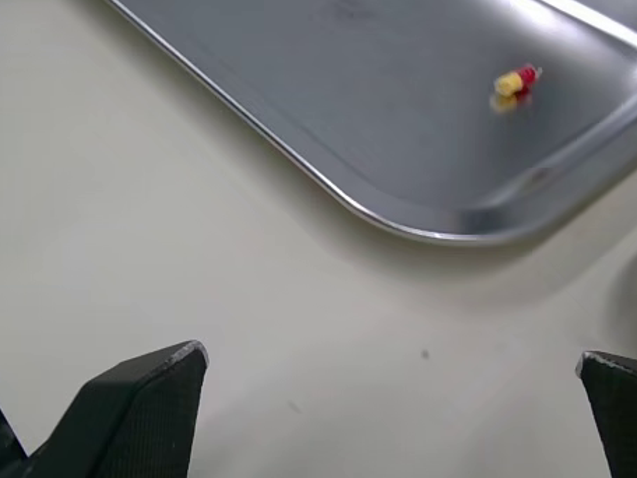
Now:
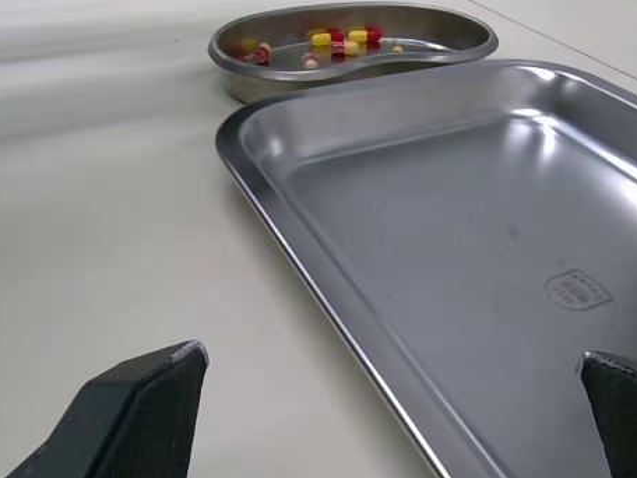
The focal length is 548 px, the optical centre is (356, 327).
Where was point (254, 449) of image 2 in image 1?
[114, 141]
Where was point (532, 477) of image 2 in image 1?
[310, 123]
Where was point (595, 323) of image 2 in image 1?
[361, 32]
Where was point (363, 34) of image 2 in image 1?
out of view
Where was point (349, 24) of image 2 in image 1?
out of view
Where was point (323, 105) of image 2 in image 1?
out of view
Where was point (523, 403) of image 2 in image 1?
[304, 85]
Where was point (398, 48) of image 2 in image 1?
out of view
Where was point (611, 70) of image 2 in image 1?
out of view
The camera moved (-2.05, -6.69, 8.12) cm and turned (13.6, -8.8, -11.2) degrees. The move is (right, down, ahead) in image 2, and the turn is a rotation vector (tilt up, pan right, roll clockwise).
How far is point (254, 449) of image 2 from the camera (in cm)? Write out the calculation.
In image 1: (114, 141)
Lens distortion: small
With the camera's turn undone = (114, 141) rotated by (-13.6, 8.8, 11.2) degrees = (243, 252)
Shift in y = 252 − 449 = -197 px
Pixels from centre = 252 − 327 = -75 px
Depth = (focal length × move down − pixels from centre × move ahead) ÷ shift = (548 × (-6.69) − (-75) × 8.12) ÷ (-197) = (-3666.12 − (-609)) ÷ (-197) = -3057.12 ÷ (-197) = 15.5 cm
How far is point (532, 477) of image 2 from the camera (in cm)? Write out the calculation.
In image 1: (310, 123)
Lens distortion: small
With the camera's turn undone = (310, 123) rotated by (-13.6, 8.8, 11.2) degrees = (420, 264)
Shift in y = 264 − 477 = -213 px
Pixels from centre = 264 − 327 = -63 px
Depth = (focal length × move down − pixels from centre × move ahead) ÷ shift = (548 × (-6.69) − (-63) × 8.12) ÷ (-213) = (-3666.12 − (-511.56)) ÷ (-213) = -3154.56 ÷ (-213) = 14.8 cm
